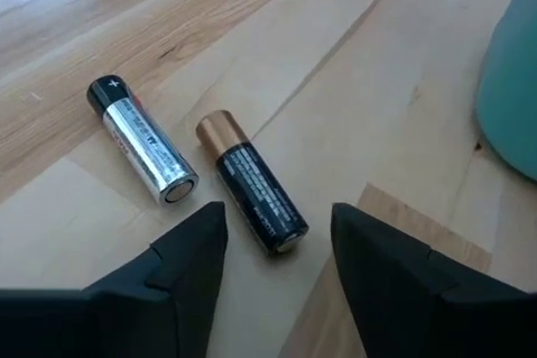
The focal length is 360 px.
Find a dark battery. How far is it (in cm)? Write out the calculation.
Location: (250, 182)
Edges: (204, 118), (292, 247)
Span in the image = √((292 − 204)² + (247 − 118)²) = 156 px
Physical span ≈ 5.0 cm
Depth = focal length × physical span / span in the image = 360 × 5.0 / 156 = 11.5 cm
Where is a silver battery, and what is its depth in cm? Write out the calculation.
Location: (140, 138)
Edges: (123, 151), (156, 126)
Span in the image = √((156 − 123)² + (151 − 126)²) = 41 px
Physical span ≈ 1.3 cm
Depth = focal length × physical span / span in the image = 360 × 1.3 / 41 = 11.4 cm
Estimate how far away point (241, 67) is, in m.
0.150
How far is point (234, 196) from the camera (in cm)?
11.0
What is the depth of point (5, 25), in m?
0.143
